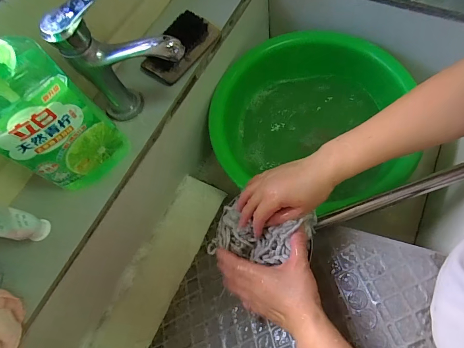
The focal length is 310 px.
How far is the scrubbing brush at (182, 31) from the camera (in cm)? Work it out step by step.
Edges: (205, 19), (153, 78)
Actual size across the line of sight ≈ 12.4 cm
Size in the image = √((205 − 153)² + (78 − 19)²) = 79 px
Distance = focal length × actual size / size in the image = 310 × 12.4 / 79 = 48.7 cm
